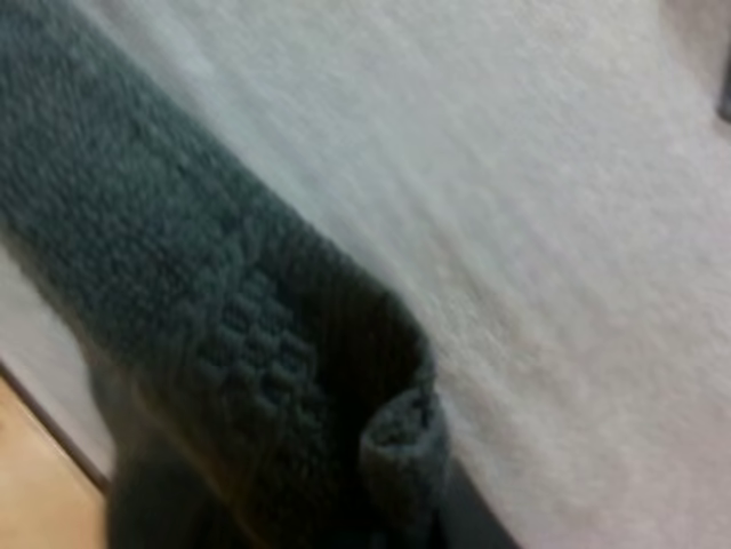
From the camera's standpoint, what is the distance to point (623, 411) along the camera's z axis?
0.377 m

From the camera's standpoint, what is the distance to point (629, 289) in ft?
1.249

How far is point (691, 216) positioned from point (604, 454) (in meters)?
0.139

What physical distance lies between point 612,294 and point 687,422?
8.1 centimetres

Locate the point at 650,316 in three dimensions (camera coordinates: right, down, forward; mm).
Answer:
(150, 17, 381)

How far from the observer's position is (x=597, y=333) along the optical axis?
0.378 m

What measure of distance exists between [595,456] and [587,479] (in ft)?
0.042

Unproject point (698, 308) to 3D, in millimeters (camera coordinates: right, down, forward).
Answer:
(179, 13, 387)

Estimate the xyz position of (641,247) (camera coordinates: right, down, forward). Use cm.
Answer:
(14.6, -2.1, 38.3)

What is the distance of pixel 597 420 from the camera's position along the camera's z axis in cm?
37.5

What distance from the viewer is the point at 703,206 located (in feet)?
1.278

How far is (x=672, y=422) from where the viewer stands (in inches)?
15.01

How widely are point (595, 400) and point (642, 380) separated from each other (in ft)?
0.095

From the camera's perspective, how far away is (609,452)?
0.374m

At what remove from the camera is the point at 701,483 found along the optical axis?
384mm

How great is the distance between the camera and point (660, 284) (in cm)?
38.3

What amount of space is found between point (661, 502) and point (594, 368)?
0.081m

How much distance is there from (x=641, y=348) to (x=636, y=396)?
2.6cm
